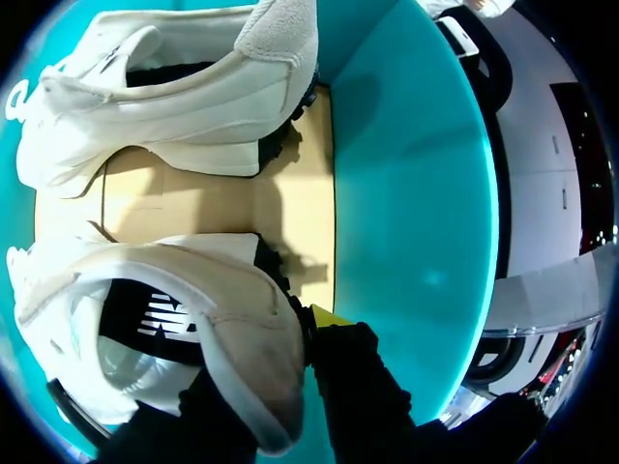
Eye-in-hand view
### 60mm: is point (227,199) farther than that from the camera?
yes

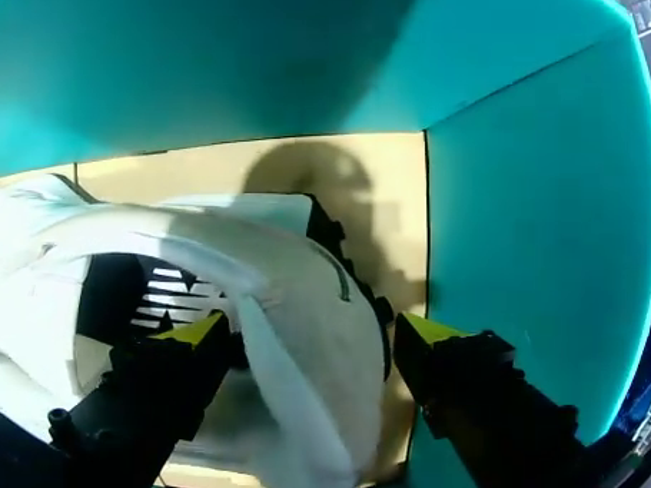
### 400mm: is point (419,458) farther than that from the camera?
no

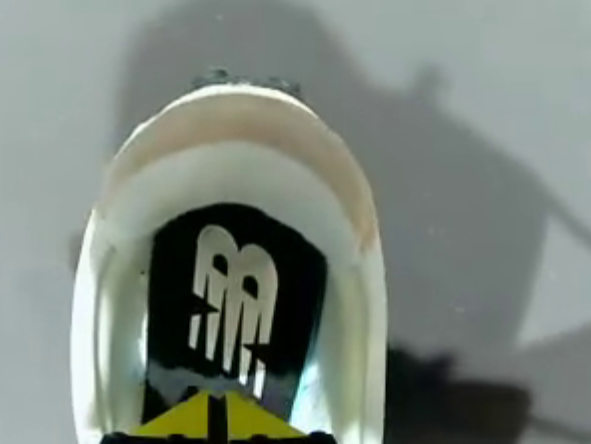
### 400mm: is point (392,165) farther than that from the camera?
no

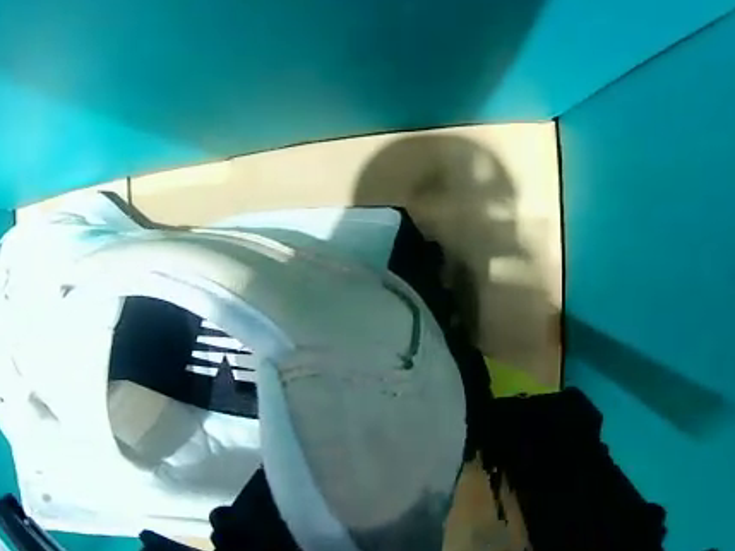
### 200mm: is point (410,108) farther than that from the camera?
no

